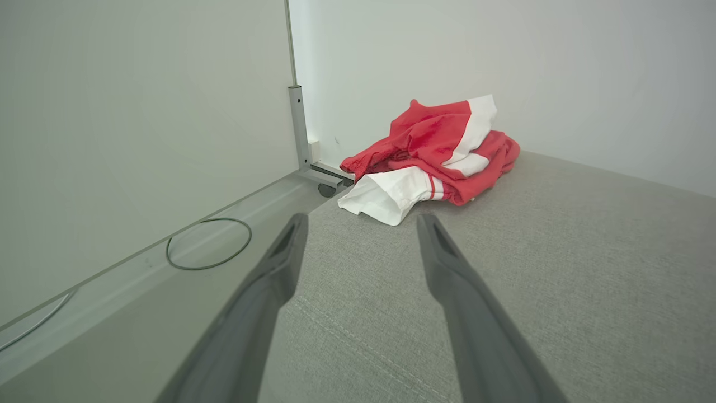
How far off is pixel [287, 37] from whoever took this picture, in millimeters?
802

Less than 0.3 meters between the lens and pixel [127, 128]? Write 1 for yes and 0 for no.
0

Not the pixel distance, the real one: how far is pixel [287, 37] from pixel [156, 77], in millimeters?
410

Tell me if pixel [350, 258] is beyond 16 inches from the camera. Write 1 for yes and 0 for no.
0

